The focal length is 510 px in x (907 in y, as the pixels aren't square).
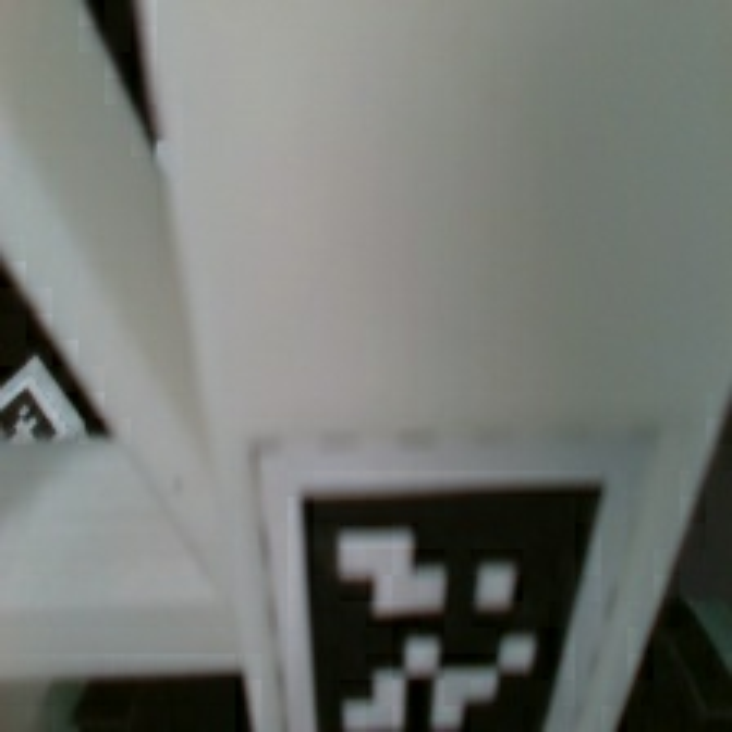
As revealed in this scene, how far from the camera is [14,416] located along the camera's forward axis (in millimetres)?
161

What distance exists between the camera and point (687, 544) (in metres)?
0.174

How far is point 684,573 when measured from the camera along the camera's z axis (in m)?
0.169
